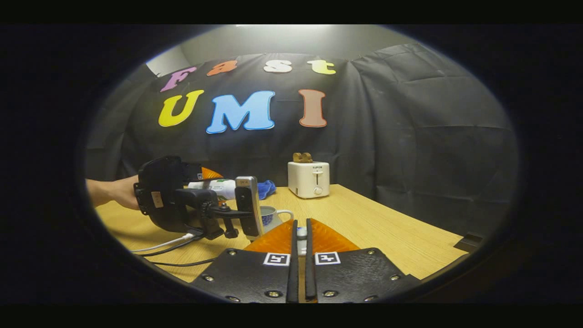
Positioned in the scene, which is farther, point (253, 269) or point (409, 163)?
point (409, 163)

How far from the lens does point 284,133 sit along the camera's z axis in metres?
0.699

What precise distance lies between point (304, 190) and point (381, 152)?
0.434 metres

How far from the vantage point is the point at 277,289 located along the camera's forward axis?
0.152 feet

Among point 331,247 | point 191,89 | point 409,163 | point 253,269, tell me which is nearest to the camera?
point 253,269

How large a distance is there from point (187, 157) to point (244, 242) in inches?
27.03

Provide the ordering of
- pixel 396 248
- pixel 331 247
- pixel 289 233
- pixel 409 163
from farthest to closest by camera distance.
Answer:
1. pixel 409 163
2. pixel 396 248
3. pixel 289 233
4. pixel 331 247

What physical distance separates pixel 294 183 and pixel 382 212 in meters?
0.347

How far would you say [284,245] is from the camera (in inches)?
3.65

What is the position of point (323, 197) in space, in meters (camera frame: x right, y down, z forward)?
(0.129, 0.078, 0.536)

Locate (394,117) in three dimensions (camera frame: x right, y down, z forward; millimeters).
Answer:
(498, -325, 515)

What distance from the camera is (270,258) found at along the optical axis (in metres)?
0.071

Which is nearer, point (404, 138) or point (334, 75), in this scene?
point (404, 138)

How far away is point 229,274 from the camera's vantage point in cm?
5.4

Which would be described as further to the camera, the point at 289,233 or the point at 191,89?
the point at 191,89

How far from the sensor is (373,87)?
58.4cm

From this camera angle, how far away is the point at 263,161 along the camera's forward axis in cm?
72.1

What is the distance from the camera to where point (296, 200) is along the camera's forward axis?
51.5 cm

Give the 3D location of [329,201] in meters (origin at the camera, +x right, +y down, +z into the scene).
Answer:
(0.138, 0.087, 0.480)

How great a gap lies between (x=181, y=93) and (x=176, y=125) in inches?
11.05

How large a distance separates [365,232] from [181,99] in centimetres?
110.7

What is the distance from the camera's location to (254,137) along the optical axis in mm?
688

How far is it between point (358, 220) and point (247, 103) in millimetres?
750
